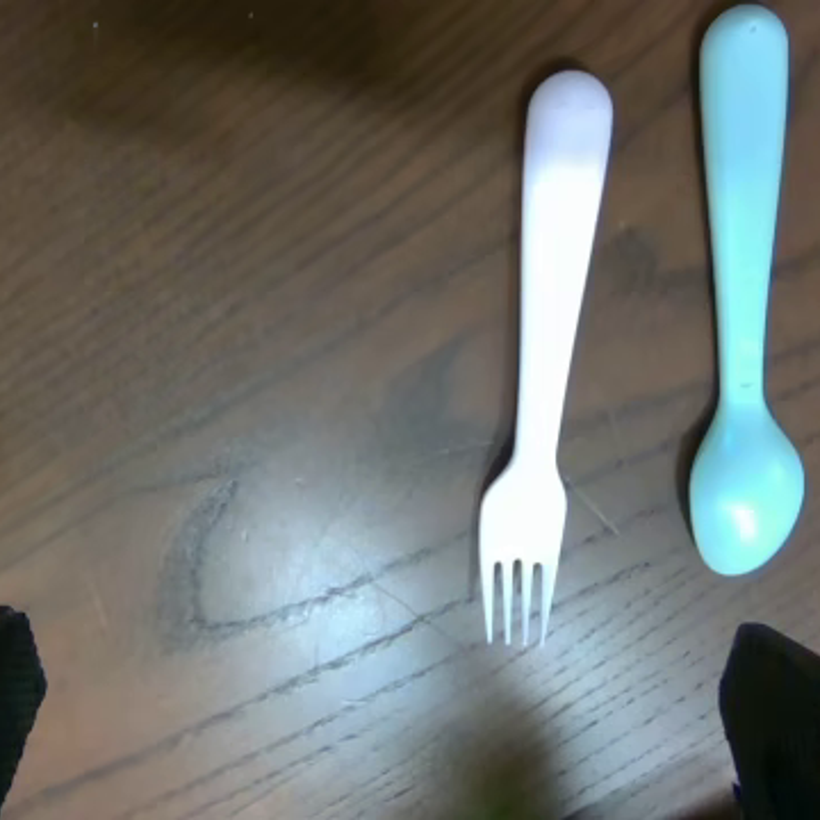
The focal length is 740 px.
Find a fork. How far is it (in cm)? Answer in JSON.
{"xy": [570, 110], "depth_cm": 18.5}
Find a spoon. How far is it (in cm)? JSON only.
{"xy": [748, 477], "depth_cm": 20.9}
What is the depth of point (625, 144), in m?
0.195
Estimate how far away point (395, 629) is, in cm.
23.3
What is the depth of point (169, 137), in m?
0.193
